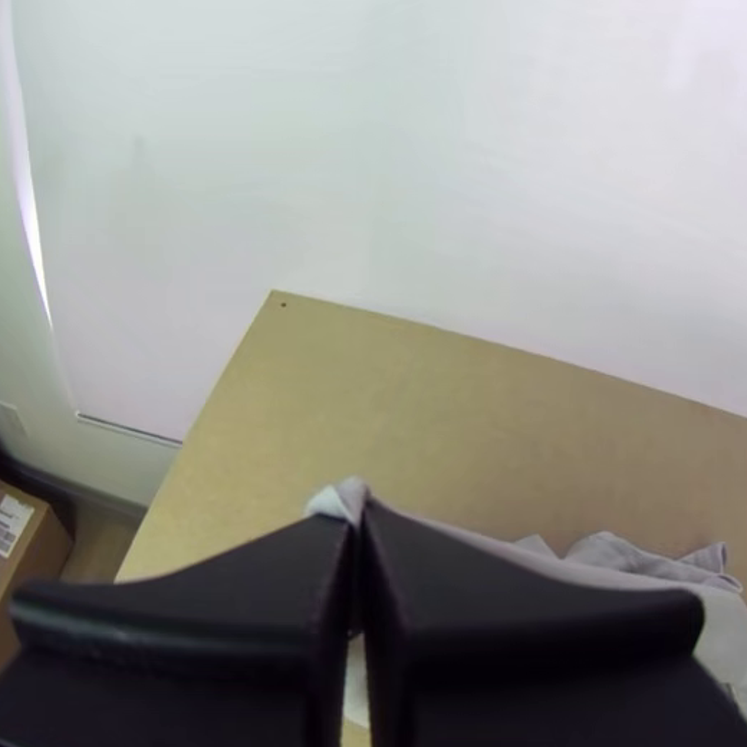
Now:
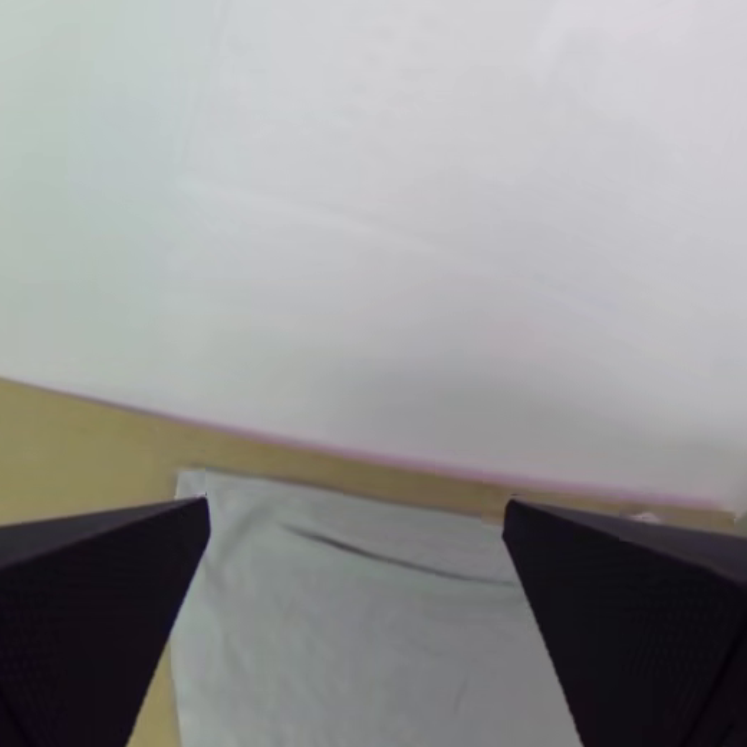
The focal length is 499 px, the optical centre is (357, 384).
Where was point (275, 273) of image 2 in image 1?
[554, 206]
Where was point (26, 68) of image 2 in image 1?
[374, 47]
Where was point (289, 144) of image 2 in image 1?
[564, 113]
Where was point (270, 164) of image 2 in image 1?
[553, 127]
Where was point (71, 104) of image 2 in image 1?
[411, 76]
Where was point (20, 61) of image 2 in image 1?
[369, 42]
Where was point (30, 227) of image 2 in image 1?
[368, 164]
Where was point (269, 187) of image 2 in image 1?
[552, 143]
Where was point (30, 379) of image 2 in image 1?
[337, 298]
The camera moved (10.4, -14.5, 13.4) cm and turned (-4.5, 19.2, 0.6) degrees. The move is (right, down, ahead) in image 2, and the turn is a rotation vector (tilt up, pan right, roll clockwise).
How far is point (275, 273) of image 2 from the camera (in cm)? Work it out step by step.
Same point in image 1: (554, 206)
Lens distortion: too large to triangulate
Estimated depth: about 36.9 cm
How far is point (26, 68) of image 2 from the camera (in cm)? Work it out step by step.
Same point in image 1: (374, 47)
Lens distortion: too large to triangulate
Estimated depth: about 22.4 cm
